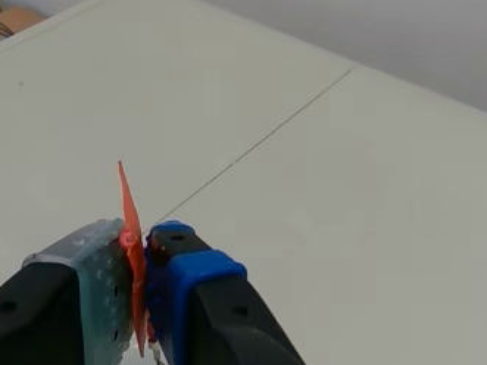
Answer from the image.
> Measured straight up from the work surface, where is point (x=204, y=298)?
~7.7 in
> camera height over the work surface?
~10.8 in
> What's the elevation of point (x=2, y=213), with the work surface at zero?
~0.0 in
